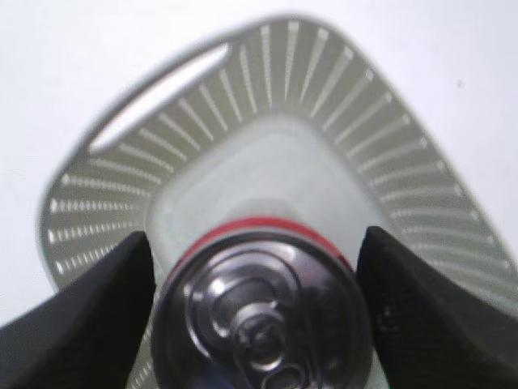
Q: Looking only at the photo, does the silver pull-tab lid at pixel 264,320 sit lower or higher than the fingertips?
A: Lower.
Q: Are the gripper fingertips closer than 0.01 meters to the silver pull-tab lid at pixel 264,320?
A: Nope.
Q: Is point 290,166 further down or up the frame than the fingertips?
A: Up.
